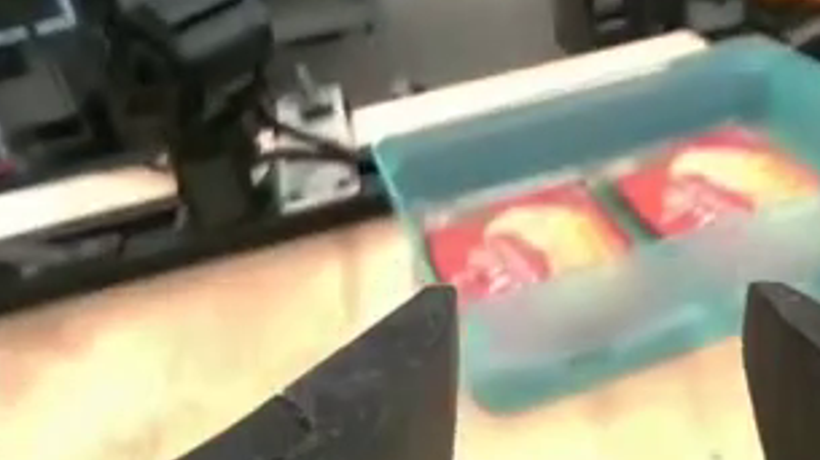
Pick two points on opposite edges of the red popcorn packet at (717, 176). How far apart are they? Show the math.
Actual span ~ 9.5 cm
Opposite edges: (627, 202), (788, 156)
Span in pixels = sqrt((788 - 627)**2 + (202 - 156)**2) = 167 px
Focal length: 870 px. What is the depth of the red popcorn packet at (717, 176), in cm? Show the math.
Distance from the camera = focal length * actual span / span in pixels = 870 * 9.5 / 167 = 49.5 cm
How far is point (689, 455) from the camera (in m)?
0.341
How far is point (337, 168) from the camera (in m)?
0.562
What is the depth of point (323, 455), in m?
0.063
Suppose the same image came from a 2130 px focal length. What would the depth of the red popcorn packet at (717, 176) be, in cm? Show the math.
Distance from the camera = focal length * actual span / span in pixels = 2130 * 9.5 / 167 = 121.2 cm
